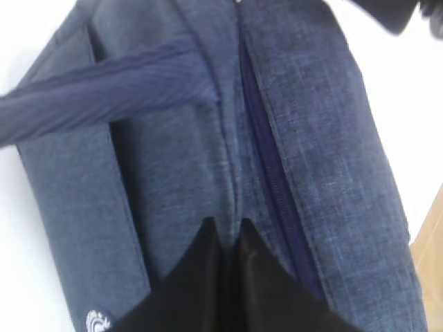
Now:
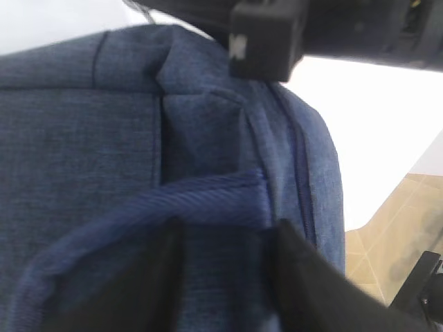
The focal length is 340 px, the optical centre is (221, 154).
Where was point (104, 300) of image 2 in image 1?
on the gripper
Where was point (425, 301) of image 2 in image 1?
out of view
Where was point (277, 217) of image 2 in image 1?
moved
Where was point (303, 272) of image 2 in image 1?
on the gripper
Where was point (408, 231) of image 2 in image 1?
out of view
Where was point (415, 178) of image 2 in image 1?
out of view
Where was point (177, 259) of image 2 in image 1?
on the gripper
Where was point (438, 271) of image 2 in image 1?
out of view
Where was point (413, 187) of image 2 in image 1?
out of view
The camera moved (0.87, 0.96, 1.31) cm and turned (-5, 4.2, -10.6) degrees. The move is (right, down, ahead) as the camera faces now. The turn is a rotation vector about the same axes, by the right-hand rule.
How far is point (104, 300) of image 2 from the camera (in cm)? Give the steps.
In image 1: it moves with the camera, so can't triangulate
Depth by eye ≈ 7.2 cm
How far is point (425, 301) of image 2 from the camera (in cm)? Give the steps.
In image 1: out of view, so can't triangulate
Depth by eye ≈ 50.1 cm
